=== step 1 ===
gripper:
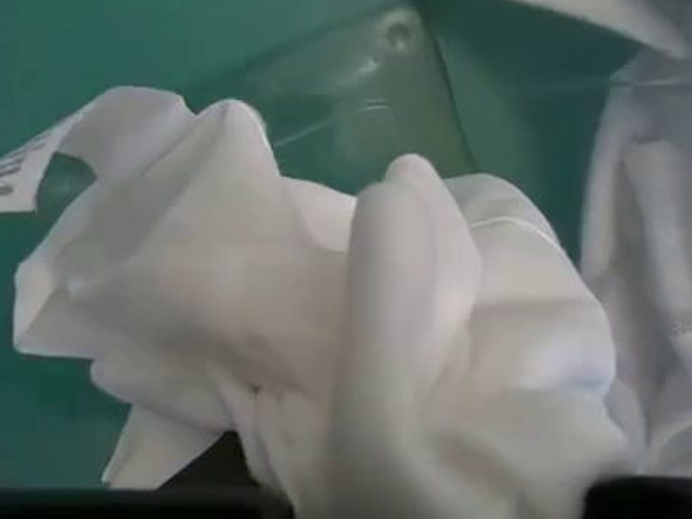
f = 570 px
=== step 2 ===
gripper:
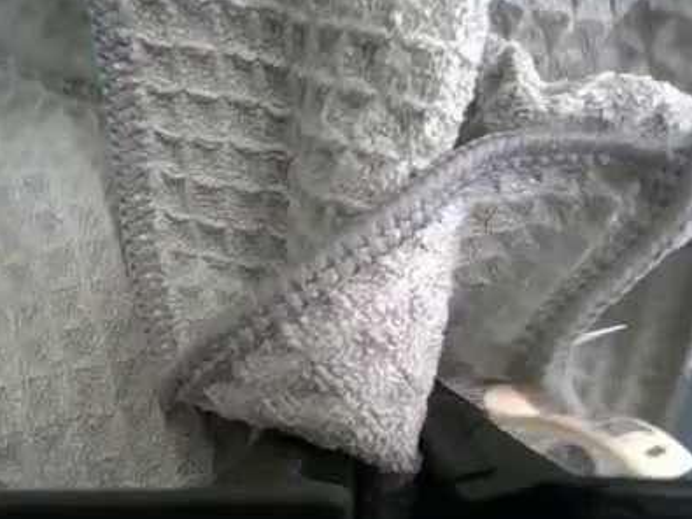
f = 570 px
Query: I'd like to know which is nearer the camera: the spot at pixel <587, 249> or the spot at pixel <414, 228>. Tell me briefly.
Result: Pretty sure it's the spot at pixel <414, 228>.
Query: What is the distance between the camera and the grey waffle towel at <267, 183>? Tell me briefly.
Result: About 4.1 in.
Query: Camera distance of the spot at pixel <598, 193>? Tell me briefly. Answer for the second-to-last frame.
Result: About 8.1 in from the camera.
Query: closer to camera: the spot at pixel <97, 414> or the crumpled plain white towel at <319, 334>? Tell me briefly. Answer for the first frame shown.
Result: Pretty sure it's the crumpled plain white towel at <319, 334>.
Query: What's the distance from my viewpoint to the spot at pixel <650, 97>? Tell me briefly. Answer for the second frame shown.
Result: 4.1 in or so.
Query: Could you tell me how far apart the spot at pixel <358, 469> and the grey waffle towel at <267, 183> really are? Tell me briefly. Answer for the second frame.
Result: approx 2.2 in
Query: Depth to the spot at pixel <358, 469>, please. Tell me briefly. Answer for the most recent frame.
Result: Roughly 2.8 in.
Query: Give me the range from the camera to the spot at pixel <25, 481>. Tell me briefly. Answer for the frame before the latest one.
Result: Around 8.0 in.
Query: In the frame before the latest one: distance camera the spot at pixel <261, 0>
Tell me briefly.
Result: Its depth is about 7.0 in.
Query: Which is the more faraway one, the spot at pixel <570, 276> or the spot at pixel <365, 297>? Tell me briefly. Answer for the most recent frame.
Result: The spot at pixel <570, 276> is the more distant one.
